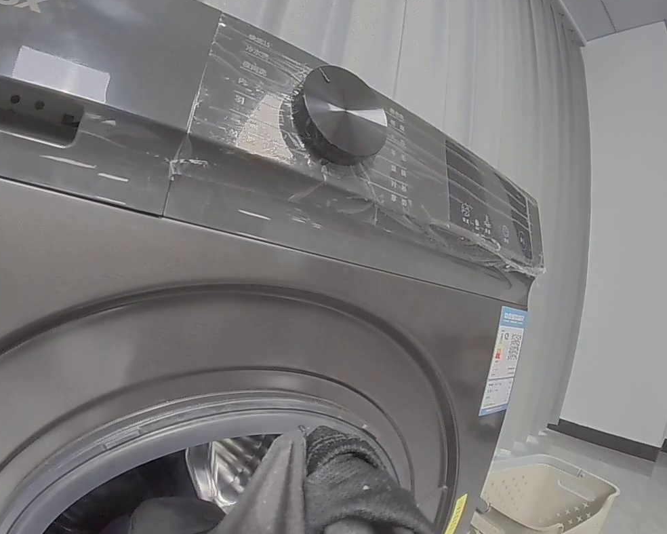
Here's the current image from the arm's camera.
> If I drew a straight line from the point at (320, 291) to the point at (94, 309), how long would it be? Report lengths in centimeters.
12.4
> From the camera, how far is the point at (548, 262)? Report lengths in centimeters.
164.4
> What's the depth to the point at (51, 152)? Report lengths in centimeters.
12.1
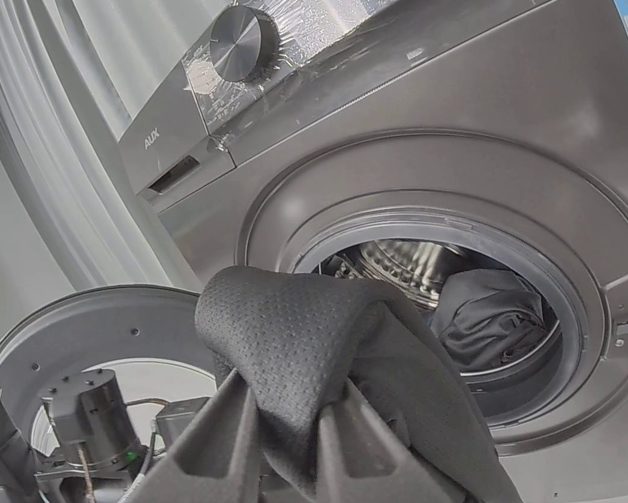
> If I drew a straight line from the point at (306, 203) to the point at (463, 19), how long would it be? Report lengths in centimeters.
19.8
> From the camera, how far is the point at (60, 283)? Report lengths in centimeters.
328.6
> What's the depth to the point at (463, 19)? Report lengths in centimeters.
13.9
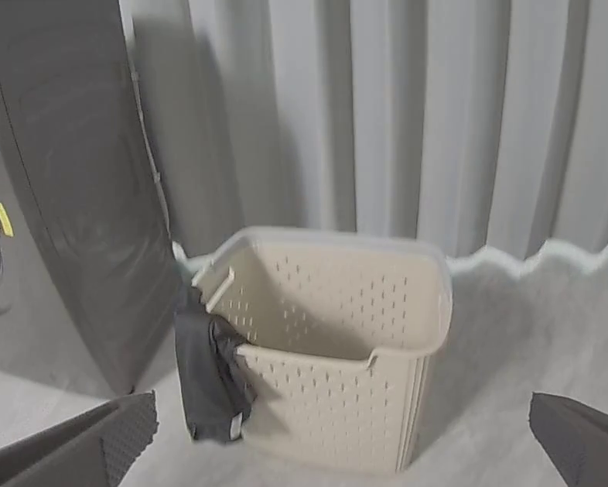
> If I drew a straight line from the point at (355, 406) to the point at (534, 246), how long would it be? Report lengths in centimeters.
84.7
> From the camera, how far is the point at (570, 143)? Report lengths in centimeters.
94.7
> What's the depth to the point at (534, 246)? Report lengths in centimeters.
110.2
